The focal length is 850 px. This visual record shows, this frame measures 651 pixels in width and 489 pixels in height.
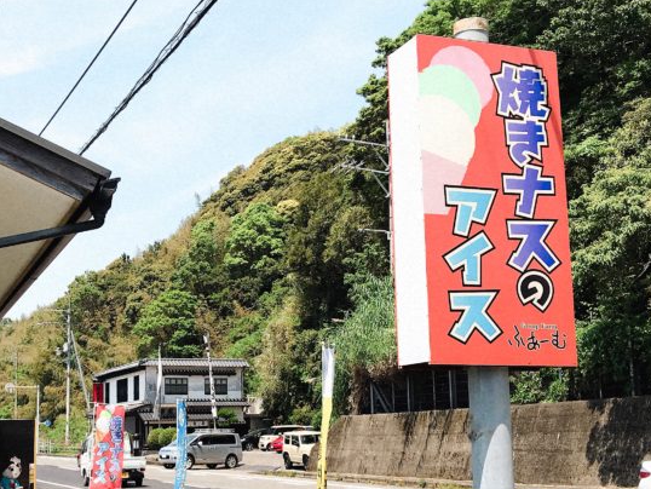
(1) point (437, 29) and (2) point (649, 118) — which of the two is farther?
(1) point (437, 29)

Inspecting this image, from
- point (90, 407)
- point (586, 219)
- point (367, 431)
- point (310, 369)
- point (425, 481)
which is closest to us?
point (586, 219)

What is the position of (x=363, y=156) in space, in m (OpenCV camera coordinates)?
(1.79, -4.25, 43.04)

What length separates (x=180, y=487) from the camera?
13.2m

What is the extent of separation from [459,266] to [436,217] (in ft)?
1.12

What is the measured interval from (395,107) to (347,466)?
3214 cm

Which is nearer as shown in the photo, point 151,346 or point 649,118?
point 649,118

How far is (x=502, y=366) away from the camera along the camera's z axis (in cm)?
550

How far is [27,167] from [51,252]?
1.90 meters

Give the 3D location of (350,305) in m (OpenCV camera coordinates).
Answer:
(1.31, 3.39, 47.02)

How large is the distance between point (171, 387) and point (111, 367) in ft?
58.1

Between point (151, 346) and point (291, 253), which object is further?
point (151, 346)

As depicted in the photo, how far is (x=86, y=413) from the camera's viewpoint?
71614mm

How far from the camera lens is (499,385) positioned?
557 centimetres

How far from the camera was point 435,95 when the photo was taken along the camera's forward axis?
5.67 meters

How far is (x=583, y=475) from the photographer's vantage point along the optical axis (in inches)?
947

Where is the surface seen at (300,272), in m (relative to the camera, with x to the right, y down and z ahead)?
(-1.45, 1.65, 48.55)

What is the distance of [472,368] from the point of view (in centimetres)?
555

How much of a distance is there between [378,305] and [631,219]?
1621 cm

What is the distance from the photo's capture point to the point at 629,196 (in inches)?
834

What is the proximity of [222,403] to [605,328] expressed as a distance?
39268 millimetres

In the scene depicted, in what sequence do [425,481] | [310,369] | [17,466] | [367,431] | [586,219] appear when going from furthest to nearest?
1. [310,369]
2. [367,431]
3. [425,481]
4. [586,219]
5. [17,466]

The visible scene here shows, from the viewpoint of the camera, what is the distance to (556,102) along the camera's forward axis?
19.5ft
